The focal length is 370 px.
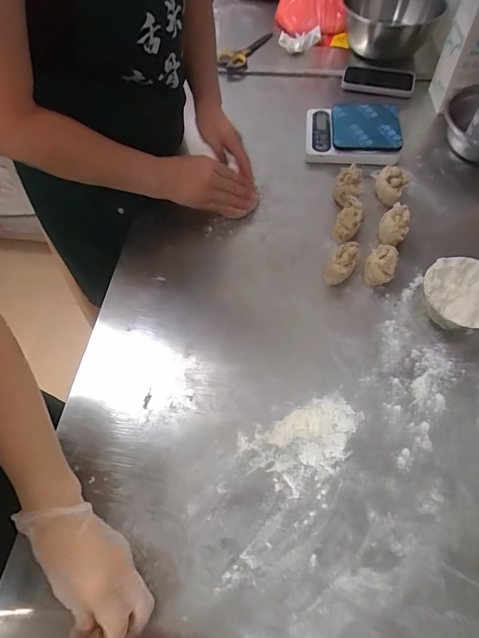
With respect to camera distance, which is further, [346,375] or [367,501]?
[346,375]

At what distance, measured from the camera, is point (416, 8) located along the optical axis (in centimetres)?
83.5

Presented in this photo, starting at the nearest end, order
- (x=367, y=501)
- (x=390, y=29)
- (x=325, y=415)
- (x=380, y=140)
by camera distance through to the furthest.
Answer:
(x=367, y=501) < (x=325, y=415) < (x=380, y=140) < (x=390, y=29)

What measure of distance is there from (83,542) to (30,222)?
1.526 metres

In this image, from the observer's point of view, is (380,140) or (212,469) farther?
(380,140)

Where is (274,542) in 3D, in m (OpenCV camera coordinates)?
(0.038, 0.247, 0.409)

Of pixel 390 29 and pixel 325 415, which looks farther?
pixel 390 29

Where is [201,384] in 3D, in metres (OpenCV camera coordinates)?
(-0.051, 0.088, 0.499)

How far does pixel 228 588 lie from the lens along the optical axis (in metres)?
0.391

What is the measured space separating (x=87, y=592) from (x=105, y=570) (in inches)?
0.81

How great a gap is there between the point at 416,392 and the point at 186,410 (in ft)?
0.985

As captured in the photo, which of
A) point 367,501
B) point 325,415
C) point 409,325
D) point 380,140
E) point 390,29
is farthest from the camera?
point 390,29

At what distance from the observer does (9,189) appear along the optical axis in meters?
1.446

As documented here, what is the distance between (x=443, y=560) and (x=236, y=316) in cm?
37.9

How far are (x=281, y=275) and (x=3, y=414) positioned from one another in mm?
406

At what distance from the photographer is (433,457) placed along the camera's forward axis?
1.458ft

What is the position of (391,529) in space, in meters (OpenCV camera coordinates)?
(0.169, 0.233, 0.411)

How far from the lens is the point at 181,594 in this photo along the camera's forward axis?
1.273 feet

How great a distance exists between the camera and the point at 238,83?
902 mm

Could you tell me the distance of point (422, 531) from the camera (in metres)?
0.409

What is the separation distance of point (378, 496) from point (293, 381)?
0.164 m

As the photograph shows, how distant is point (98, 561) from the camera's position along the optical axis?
0.342 m

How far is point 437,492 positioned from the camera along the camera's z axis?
0.428 meters
